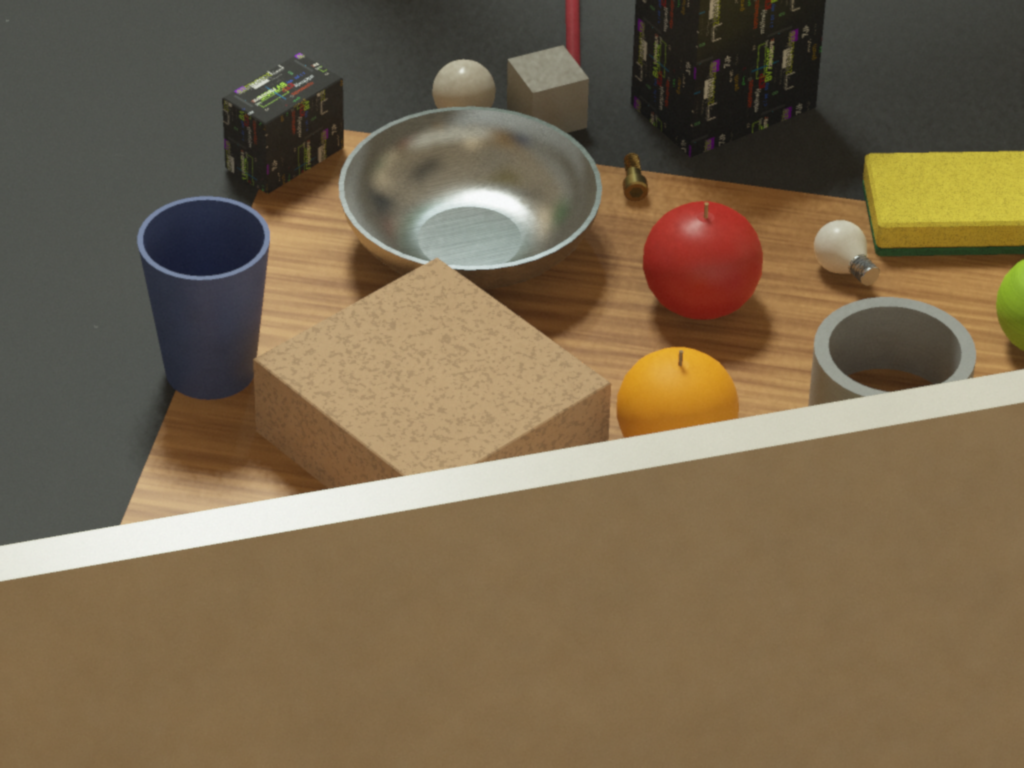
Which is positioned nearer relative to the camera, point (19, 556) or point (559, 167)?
point (19, 556)

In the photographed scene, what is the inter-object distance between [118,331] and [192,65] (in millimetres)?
267

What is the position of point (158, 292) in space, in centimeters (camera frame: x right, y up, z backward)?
(-19.9, 5.2, -203.7)

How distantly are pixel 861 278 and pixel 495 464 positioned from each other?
681mm

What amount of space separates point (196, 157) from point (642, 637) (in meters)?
0.767

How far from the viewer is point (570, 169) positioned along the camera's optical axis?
2210mm

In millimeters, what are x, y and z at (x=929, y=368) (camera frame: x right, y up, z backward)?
(244, 9, -2106)

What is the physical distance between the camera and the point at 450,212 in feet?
7.273

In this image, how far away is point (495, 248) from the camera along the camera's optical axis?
2.191m

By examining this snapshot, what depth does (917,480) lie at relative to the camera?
1567 millimetres

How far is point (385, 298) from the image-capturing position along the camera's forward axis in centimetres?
207.3

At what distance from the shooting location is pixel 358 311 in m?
2.064

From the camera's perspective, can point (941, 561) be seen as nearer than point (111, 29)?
Yes

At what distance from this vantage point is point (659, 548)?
1551 millimetres

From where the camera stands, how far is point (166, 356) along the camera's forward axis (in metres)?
2.079

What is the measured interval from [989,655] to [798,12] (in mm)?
692

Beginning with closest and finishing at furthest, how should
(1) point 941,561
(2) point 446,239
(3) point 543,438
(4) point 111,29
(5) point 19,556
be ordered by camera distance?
(5) point 19,556 → (1) point 941,561 → (3) point 543,438 → (2) point 446,239 → (4) point 111,29

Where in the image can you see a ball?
(463,85)
